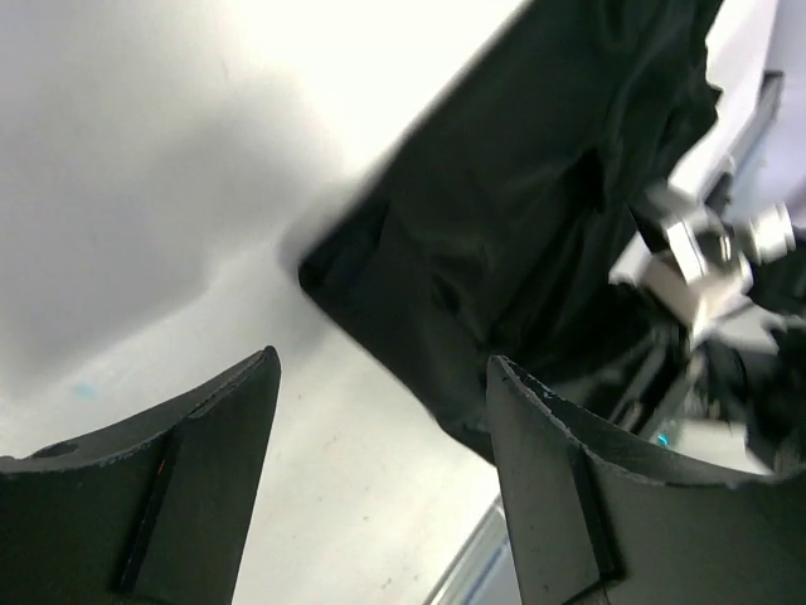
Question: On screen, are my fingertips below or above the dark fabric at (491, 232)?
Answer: below

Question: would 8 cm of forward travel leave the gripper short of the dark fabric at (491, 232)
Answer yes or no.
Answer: yes

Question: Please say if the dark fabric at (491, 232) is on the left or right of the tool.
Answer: right

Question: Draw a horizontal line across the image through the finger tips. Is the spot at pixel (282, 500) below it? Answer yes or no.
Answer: yes

